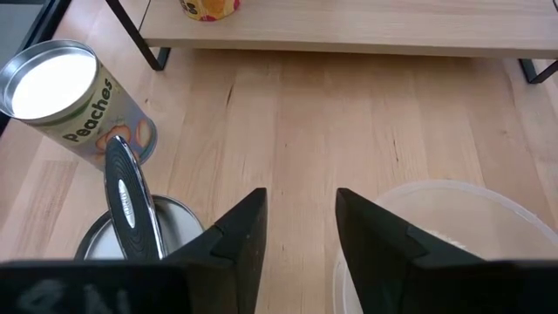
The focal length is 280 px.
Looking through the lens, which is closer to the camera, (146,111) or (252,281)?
(252,281)

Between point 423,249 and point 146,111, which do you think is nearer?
point 423,249

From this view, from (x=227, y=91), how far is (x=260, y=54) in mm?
59

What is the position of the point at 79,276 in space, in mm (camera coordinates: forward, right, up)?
(33, -24, -14)

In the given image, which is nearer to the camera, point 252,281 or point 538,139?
point 252,281

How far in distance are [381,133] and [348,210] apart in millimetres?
198

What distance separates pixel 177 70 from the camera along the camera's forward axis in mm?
311

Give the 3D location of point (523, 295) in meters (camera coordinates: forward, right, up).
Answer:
(0.035, 0.031, -0.017)

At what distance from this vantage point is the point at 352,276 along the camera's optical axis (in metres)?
0.092

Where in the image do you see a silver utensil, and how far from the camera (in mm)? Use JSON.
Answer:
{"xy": [131, 205], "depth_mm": 137}

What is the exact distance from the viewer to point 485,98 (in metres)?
0.282

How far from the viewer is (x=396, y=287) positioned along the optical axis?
0.211ft

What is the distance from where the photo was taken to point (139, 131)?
0.245m

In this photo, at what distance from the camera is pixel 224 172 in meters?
0.259

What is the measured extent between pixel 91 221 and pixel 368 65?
1.016 feet

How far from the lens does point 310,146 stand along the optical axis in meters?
0.267

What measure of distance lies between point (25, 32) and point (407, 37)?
1.455 feet

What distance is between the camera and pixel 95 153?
8.74 inches
